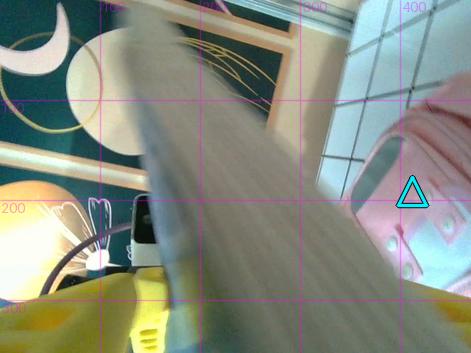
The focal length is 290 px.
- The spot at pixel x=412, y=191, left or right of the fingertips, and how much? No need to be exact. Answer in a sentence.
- That's 17 centimeters to the right.
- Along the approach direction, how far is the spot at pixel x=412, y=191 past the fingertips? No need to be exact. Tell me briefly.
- About 17 centimeters along the axis.
